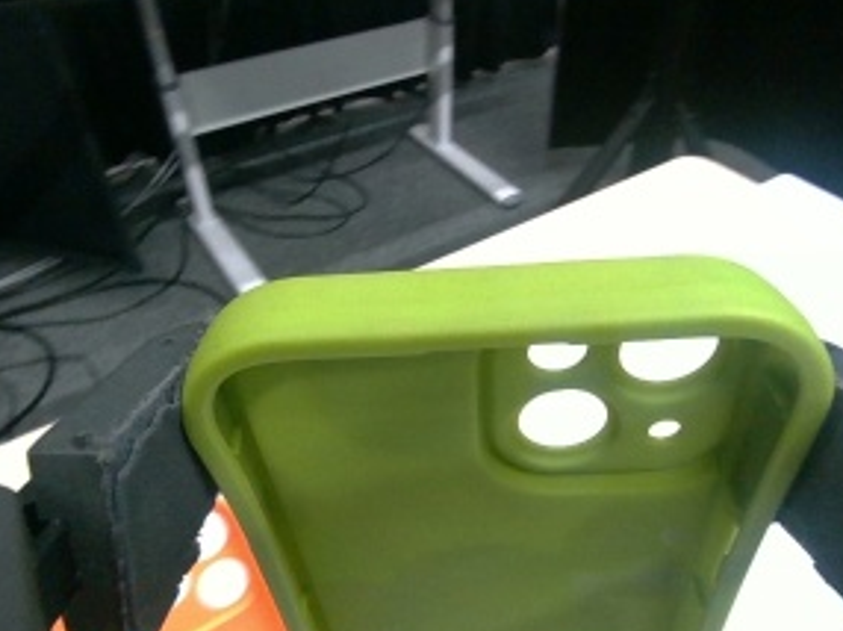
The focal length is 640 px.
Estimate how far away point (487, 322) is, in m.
0.067
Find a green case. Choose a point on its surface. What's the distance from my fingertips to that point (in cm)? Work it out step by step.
Where the fingertips would meet: at (481, 358), depth ~ 11.4 cm
Green case: at (473, 541), depth ~ 9.6 cm
Forward = object depth - fingertip depth = 9.6 - 11.4 = -1.8 cm
Right of the fingertips ~ -0.3 cm
Down from the fingertips ~ 2.6 cm
Straight-line distance = sqrt(forward**2 + right**2 + down**2) = sqrt((-1.8)**2 + (-0.3)**2 + 2.6**2) = 3.2 cm
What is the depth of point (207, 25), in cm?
155.0
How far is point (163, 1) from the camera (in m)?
1.468
